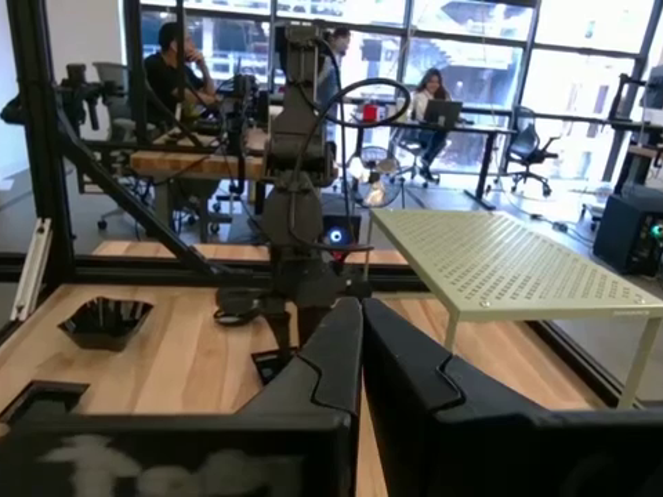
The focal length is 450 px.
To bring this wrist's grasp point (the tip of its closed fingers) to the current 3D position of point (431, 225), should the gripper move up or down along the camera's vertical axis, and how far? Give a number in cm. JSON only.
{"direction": "up", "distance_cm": 5.0}

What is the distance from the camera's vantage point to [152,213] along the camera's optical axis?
2.202 ft

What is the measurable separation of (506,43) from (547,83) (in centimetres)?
60.1

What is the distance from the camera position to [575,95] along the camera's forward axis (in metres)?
4.55

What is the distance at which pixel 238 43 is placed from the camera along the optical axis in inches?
157.23

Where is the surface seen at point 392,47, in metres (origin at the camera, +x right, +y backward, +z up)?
(0.587, -4.274, 1.921)

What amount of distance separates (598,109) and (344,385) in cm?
550.0

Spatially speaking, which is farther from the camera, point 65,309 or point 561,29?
point 561,29

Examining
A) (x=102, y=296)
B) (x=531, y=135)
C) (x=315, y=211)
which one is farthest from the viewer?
(x=531, y=135)

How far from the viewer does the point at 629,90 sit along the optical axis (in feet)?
12.31

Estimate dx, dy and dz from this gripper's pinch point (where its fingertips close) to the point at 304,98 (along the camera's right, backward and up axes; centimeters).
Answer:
(-4.1, -40.3, 18.9)

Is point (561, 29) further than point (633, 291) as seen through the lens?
Yes

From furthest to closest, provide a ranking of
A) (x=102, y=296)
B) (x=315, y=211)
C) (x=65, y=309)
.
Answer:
(x=102, y=296)
(x=65, y=309)
(x=315, y=211)

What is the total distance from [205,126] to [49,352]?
1319 millimetres

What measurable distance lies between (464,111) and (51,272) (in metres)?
4.48

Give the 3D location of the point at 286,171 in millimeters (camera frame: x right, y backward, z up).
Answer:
(-47, -471, 80)

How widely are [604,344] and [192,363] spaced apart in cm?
246.4

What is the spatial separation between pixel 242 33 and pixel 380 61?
4.311 ft

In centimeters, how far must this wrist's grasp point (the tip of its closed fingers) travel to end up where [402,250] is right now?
43.7

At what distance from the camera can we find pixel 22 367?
0.50 metres

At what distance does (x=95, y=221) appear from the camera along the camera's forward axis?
9.766ft

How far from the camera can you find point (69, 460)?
0.04m

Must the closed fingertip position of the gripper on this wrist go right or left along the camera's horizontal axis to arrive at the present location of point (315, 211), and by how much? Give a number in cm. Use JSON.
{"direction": "left", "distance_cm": 2.6}

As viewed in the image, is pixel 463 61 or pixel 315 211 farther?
pixel 463 61

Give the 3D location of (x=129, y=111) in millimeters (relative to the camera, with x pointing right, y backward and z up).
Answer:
(-902, -1984, 613)

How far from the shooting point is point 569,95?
454.7 cm

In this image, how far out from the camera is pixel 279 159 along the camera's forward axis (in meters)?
0.51
